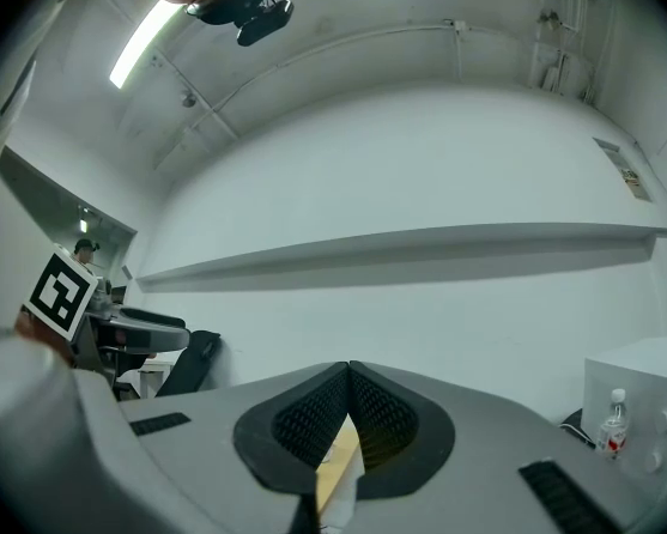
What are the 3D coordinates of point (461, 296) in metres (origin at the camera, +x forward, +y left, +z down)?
(0.609, -0.505, 0.114)

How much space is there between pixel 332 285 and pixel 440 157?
2.606ft

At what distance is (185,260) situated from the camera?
3.852 ft

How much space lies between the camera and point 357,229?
69.7 centimetres

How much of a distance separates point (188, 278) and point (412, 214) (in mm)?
1757

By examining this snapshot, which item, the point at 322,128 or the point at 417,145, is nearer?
the point at 417,145

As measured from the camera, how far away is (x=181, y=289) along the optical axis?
4.477ft

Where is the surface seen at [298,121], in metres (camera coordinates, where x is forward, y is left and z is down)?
(1.359, 0.325, -1.290)

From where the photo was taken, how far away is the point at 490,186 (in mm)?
553

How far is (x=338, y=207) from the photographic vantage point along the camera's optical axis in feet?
2.552

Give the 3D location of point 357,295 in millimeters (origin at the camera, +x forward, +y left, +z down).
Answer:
(774, -104, 123)

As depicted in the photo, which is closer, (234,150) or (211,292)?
(211,292)

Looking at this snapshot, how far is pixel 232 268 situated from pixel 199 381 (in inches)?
27.71

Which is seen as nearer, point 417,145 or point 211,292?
point 417,145

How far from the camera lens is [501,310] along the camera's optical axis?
52.5 centimetres

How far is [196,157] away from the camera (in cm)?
199.8

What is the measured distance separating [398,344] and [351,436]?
0.404m

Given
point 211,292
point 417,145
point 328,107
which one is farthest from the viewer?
point 328,107

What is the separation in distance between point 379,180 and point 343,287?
51.8 centimetres

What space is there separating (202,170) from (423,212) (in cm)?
257.1

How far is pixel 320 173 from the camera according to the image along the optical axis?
0.924m

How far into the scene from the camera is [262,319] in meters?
0.912

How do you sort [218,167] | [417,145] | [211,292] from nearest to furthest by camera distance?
[417,145]
[211,292]
[218,167]
